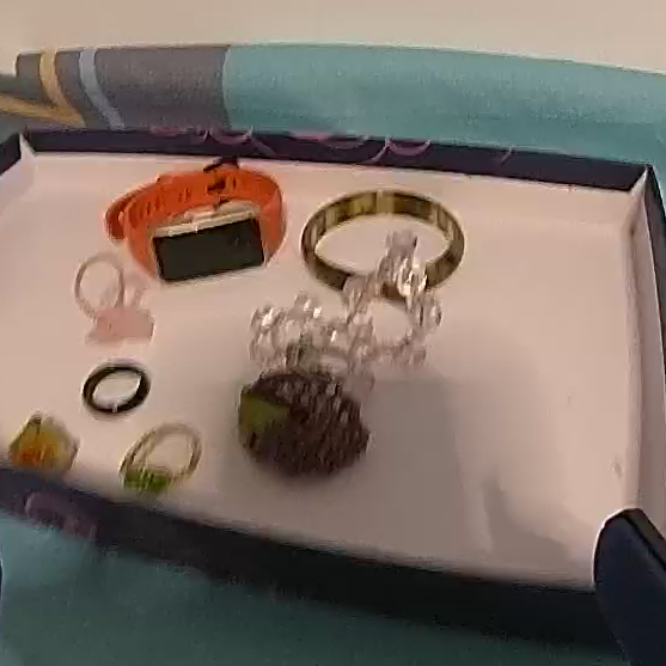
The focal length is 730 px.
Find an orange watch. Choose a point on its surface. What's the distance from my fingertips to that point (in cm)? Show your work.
Where the fingertips would meet: at (299, 523), depth ≈ 12.9 cm
Orange watch: at (185, 225), depth ≈ 26.8 cm
Forward = object depth - fingertip depth = 26.8 - 12.9 = 13.9 cm
Right of the fingertips ≈ -4.1 cm
Down from the fingertips ≈ -7.2 cm
Distance = sqrt(forward^2 + right^2 + down^2) = sqrt(13.9^2 + (-4.1)^2 + (-7.2)^2) = 16.2 cm
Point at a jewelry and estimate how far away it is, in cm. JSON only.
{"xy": [133, 398], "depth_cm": 23.1}
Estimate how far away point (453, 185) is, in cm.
29.0
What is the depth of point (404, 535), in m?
0.19
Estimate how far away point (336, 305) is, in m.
0.26
